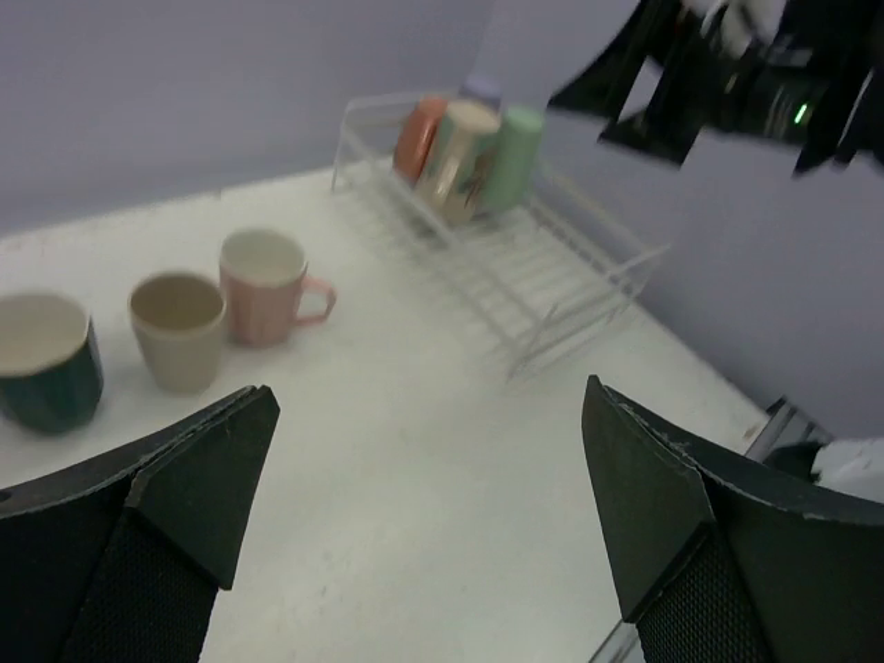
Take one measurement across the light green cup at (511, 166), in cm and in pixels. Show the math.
Actual size ≈ 15.0 cm
Opposite edges: (499, 212), (527, 108)
Size in the image = √((527 - 499)² + (212 - 108)²) = 108 px
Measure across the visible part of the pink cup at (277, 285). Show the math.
Actual size ≈ 11.6 cm
Opposite edges: (267, 229), (288, 337)
Size in the image = √((288 - 267)² + (337 - 229)²) = 110 px
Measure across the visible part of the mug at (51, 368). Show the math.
Actual size ≈ 11.7 cm
Opposite edges: (51, 293), (51, 434)
Size in the image = 434 - 293 = 141 px
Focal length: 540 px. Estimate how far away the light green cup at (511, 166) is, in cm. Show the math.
Depth = focal length × actual size / size in the image = 540 × 15.0 / 108 = 75.0 cm
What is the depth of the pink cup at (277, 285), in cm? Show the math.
Depth = focal length × actual size / size in the image = 540 × 11.6 / 110 = 56.9 cm
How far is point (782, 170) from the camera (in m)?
0.677
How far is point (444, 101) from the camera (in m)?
0.763
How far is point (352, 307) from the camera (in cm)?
66.1
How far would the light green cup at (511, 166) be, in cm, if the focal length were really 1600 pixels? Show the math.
Depth = focal length × actual size / size in the image = 1600 × 15.0 / 108 = 222.2 cm
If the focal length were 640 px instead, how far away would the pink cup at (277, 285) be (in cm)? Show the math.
Depth = focal length × actual size / size in the image = 640 × 11.6 / 110 = 67.5 cm
